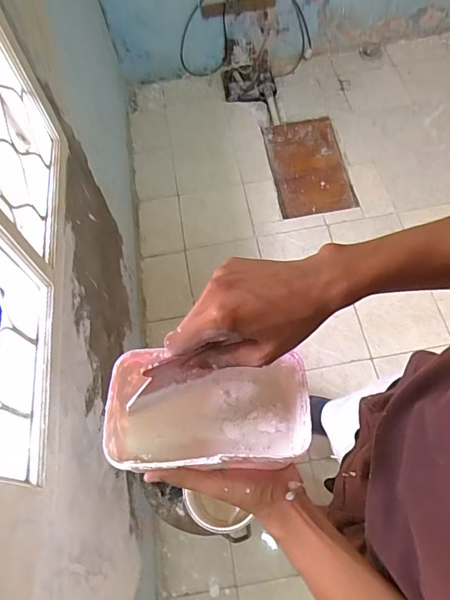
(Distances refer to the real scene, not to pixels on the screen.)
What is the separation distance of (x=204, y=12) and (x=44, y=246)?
5.442 feet

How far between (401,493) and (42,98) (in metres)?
1.110

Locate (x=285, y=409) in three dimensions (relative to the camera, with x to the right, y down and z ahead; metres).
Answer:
(0.064, 0.117, 0.463)

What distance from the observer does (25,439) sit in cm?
74.5

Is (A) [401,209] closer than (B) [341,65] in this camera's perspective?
Yes

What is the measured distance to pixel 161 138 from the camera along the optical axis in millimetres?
2072

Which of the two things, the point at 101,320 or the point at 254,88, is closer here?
the point at 101,320

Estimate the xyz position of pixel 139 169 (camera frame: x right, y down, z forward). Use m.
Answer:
(-0.396, -0.601, 2.005)

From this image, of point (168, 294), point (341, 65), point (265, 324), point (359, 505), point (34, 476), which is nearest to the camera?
point (265, 324)

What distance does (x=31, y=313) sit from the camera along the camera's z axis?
83.8 cm

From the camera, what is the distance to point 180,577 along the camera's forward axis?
51.27 inches

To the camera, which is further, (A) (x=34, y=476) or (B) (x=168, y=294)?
(B) (x=168, y=294)

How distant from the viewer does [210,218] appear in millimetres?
1902

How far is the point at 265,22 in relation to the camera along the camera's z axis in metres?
2.190

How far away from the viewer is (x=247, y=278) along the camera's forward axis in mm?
335

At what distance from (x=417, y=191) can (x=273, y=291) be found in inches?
76.16

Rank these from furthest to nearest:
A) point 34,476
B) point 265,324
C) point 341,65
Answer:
1. point 341,65
2. point 34,476
3. point 265,324

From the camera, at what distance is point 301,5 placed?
2140 millimetres

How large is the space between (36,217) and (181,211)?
0.978 metres

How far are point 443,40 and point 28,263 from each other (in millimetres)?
2551

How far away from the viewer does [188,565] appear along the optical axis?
51.93 inches

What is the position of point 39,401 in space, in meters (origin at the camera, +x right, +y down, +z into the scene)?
(-0.339, 0.185, 0.794)

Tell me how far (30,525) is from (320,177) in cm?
176.9
